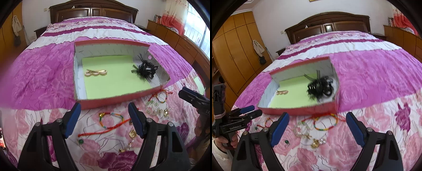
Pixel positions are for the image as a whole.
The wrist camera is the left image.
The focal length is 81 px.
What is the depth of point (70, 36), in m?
0.475
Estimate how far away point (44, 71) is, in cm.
21.3
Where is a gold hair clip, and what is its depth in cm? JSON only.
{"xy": [95, 72], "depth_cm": 23.3}
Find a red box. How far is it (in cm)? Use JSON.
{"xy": [105, 101], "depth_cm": 15.2}
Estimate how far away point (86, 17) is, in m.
1.065
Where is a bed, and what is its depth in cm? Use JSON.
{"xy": [43, 68], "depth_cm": 21.9}
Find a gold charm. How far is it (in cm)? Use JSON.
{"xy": [132, 134], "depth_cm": 14.2}
